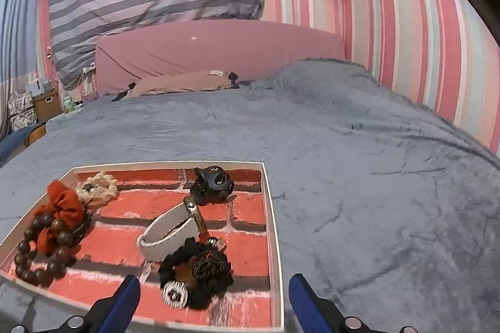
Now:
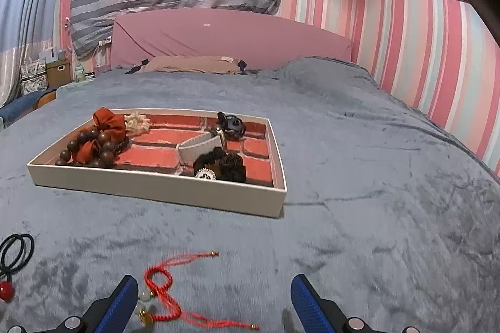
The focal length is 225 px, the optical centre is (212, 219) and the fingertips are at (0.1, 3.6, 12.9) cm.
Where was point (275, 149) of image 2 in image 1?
[271, 223]
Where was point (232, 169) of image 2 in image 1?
[211, 279]
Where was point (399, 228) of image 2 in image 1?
[429, 303]
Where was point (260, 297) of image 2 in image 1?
out of view
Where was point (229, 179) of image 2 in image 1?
[207, 298]
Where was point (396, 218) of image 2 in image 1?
[428, 291]
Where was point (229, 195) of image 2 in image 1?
out of view
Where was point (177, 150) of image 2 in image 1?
[139, 244]
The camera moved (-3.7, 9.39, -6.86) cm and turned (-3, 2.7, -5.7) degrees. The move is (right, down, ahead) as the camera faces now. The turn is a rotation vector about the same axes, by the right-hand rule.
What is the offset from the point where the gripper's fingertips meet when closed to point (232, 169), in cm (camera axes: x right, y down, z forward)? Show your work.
Same point in image 1: (211, 279)
Lens distortion: small
With the camera's turn undone = (211, 279) rotated by (3, -2.7, 5.7) degrees = (195, 266)
Disparity in y = 266 - 169 = 97 px
Pixels from centre = 266 - 219 = 47 px
Depth = (focal length * move down - pixels from centre * move ahead) / disparity = (225 * 9.39 - 47 * (-6.86)) / 97 = (2112.75 - (-322.42)) / 97 = 2435.17 / 97 = 25.1 cm
Right of the camera = (x - centre x) * depth / focal length = (232 - 212) * 25.1 / 225 = 2.2 cm
Down from the camera = (y - centre y) * depth / focal length = (169 - 219) * 25.1 / 225 = -5.6 cm
From the fingertips = (right, down, depth) - fingertips = (2.2, -5.6, 25.1) - (0.1, 3.6, 12.9) = (2.1, -9.2, 12.2) cm
Between the fingers? no
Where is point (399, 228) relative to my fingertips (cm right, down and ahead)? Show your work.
Same point in image 1: (429, 303)
Lens distortion: too large to triangulate
Depth by eye ~ 21.1 cm
Right of the camera ~ 23.9 cm
Down from the camera ~ 1.3 cm
From the fingertips = (right, down, depth) - fingertips = (23.9, 1.3, 21.1) - (0.1, 3.6, 12.9) = (23.8, -2.3, 8.2) cm
Between the fingers? no
